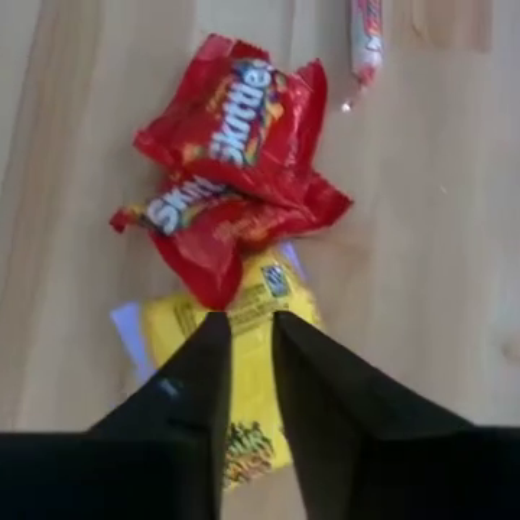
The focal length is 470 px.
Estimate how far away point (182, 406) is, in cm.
6.4
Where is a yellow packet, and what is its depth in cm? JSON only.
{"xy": [272, 291], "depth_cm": 17.8}
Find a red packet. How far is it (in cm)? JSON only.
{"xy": [234, 132], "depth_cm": 18.4}
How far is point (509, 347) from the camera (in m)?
0.179
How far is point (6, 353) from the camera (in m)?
0.195
